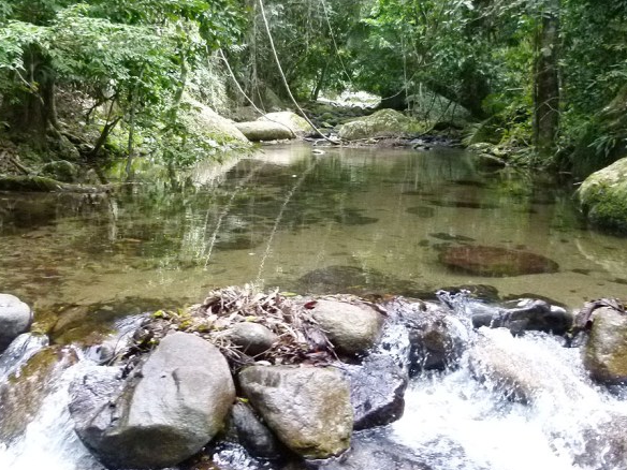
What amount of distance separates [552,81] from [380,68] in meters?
12.2

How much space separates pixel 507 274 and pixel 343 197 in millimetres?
4217

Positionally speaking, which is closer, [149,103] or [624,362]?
[624,362]

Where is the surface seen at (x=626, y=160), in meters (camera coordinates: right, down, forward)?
(3.90, -0.93, 7.70)

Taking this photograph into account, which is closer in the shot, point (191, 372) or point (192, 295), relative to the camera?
point (191, 372)

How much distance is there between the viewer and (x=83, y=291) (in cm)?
484

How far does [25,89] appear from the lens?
8.53 meters

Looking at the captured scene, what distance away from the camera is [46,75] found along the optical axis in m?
9.04

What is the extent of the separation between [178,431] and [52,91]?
28.2ft

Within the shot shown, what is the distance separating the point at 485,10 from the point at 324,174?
14.6ft

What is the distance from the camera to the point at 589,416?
3.74m

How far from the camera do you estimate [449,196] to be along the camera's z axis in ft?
31.5

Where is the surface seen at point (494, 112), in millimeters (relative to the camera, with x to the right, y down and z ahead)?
(5620, -3819, 19177)

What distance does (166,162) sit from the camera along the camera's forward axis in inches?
425

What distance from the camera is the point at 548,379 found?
4040 millimetres

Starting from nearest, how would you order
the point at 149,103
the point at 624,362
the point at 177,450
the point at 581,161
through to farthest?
the point at 177,450, the point at 624,362, the point at 149,103, the point at 581,161

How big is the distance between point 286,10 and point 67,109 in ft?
39.2

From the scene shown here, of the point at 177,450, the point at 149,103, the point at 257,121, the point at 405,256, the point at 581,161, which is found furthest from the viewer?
the point at 257,121

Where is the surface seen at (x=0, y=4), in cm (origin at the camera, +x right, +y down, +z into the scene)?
(-305, -225, 605)

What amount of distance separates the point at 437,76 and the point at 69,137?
12270mm

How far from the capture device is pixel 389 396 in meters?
3.77

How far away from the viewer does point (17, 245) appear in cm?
604

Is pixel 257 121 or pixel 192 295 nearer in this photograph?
pixel 192 295
